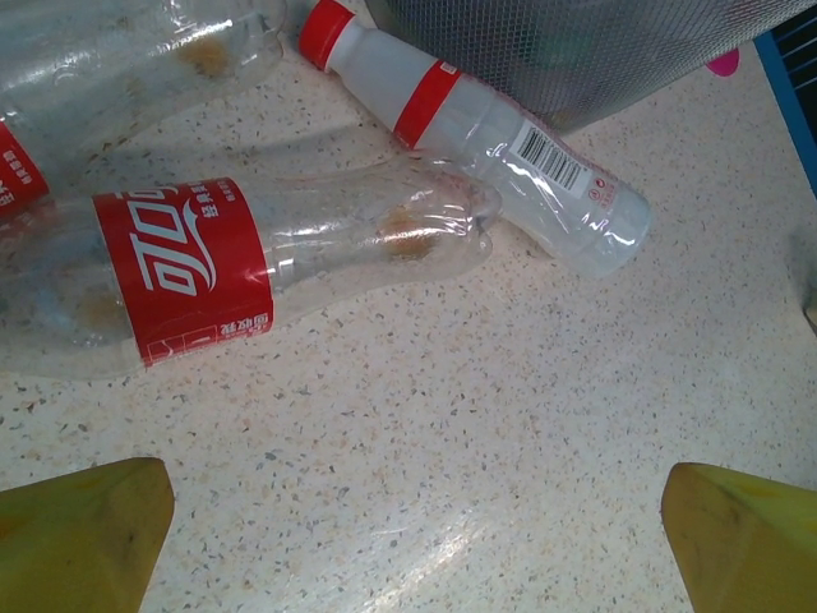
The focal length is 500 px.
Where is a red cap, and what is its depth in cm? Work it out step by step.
Location: (327, 19)
Edges: (306, 23), (336, 40)
Size in pixels = √((336 − 306)² + (40 − 23)²) = 34 px
Physical size ≈ 1.6 cm
Distance = focal length × physical size / size in pixels = 500 × 1.6 / 34 = 23.5 cm
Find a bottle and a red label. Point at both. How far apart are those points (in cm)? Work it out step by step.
Bottle: pixel (589, 220), depth ≈ 25.2 cm
Red label: pixel (183, 243), depth ≈ 15.8 cm
Gap in the image plane ≈ 16.5 cm
Depth gap = 25.2 − 15.8 = 9.4 cm
Straight-line distance = √(gap in the image plane² + depth gap²) = √(16.5² + 9.4²) = 19.0 cm
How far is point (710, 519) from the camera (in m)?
0.08
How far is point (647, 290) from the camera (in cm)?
35.3
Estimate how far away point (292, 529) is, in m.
0.22
